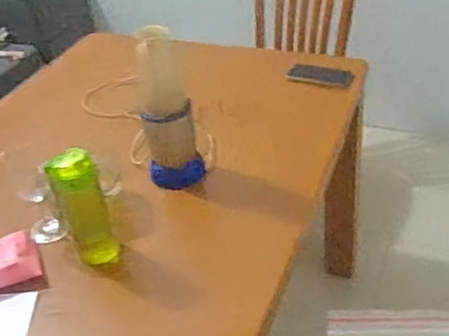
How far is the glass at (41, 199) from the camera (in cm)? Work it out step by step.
Edges: (16, 149), (52, 243)
Physical size ~ 18.4 cm
Apparent size = sqrt((52 - 16)**2 + (243 - 149)**2) = 101 px
Focal length ~ 580 px
Distance = focal length * physical size / apparent size = 580 * 18.4 / 101 = 105.7 cm
